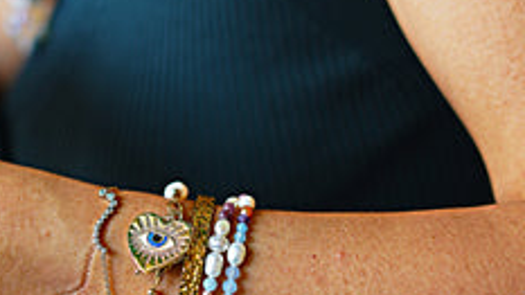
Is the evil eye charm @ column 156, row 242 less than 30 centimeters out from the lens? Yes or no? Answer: no
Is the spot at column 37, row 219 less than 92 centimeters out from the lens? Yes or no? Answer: yes
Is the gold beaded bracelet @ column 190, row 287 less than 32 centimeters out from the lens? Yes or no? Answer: no
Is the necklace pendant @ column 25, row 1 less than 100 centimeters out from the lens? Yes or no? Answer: yes
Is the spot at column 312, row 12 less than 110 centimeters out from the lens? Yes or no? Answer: yes
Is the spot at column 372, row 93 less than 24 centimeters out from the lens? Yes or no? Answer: no
